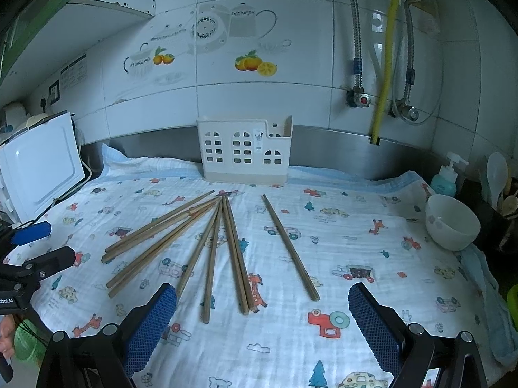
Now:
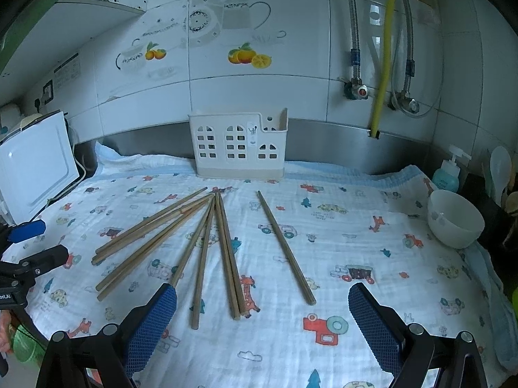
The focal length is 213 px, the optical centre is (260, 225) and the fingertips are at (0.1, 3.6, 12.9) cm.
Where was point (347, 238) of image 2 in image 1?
[348, 240]
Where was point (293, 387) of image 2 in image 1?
[299, 376]
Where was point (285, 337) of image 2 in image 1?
[291, 331]
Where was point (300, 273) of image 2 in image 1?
[305, 272]
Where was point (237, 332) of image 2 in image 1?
[246, 326]
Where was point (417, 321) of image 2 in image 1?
[415, 319]
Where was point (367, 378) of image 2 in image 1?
[367, 369]
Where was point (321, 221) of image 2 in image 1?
[323, 224]
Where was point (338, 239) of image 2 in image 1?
[339, 241]
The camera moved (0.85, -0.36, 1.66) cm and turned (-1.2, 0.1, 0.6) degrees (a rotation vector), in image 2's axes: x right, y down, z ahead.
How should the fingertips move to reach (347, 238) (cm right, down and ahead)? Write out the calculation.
Same point in image 1: (348, 240)
Lens distortion: small
Corrected for the turn = (348, 240) rotated by (1.2, -0.1, -0.6) degrees = (348, 235)
Disparity in y = 235 - 238 = -3 px, too small to triangulate
Estimated depth ≈ 28.9 cm
Right of the camera ≈ 12.5 cm
Down from the camera ≈ 1.9 cm
From the fingertips = (right, down, depth) - fingertips = (12.5, 1.9, 28.9) - (0.1, 3.6, 12.9) = (12.4, -1.7, 16.0) cm
If I closed now, would that point be between the fingertips? no
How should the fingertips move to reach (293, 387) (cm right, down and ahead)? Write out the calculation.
Same point in image 1: (299, 376)
Lens distortion: too large to triangulate
Estimated depth ≈ 13.9 cm
Right of the camera ≈ 2.8 cm
Down from the camera ≈ 13.6 cm
From the fingertips = (right, down, depth) - fingertips = (2.8, 13.6, 13.9) - (0.1, 3.6, 12.9) = (2.7, 10.0, 1.0) cm
If I closed now, would that point be between the fingertips? no
